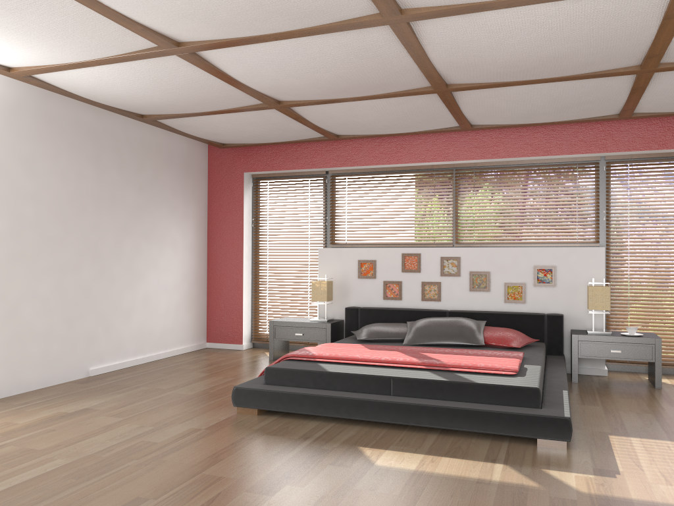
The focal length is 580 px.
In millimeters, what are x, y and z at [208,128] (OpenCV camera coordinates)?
(-1246, -1208, 5654)

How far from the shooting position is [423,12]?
3047 millimetres

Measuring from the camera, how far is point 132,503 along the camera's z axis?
2547mm

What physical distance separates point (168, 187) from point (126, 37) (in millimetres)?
3054

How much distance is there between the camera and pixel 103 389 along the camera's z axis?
4.77 m

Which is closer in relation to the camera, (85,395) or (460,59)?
(460,59)

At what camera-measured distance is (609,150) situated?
556 centimetres

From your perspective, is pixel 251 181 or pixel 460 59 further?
pixel 251 181

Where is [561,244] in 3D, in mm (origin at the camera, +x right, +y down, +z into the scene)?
(2249, -82, 5839)

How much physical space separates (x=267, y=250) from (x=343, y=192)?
117 centimetres

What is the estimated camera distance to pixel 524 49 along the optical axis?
3.46m

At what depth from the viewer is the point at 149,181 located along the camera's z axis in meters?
6.09

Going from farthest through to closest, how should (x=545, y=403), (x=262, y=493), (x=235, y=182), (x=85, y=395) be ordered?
(x=235, y=182) → (x=85, y=395) → (x=545, y=403) → (x=262, y=493)

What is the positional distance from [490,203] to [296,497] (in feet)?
13.9

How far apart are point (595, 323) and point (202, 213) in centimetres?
446

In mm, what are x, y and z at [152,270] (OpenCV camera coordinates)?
(-1938, 183, 6128)

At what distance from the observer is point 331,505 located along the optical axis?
8.34 ft

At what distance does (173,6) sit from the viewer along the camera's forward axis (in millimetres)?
2917

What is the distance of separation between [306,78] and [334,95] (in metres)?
0.57

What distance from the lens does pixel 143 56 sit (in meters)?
3.74

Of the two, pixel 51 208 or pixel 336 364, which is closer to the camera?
pixel 336 364

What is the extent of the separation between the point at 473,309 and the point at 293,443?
302cm

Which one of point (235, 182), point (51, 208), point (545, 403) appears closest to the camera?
point (545, 403)
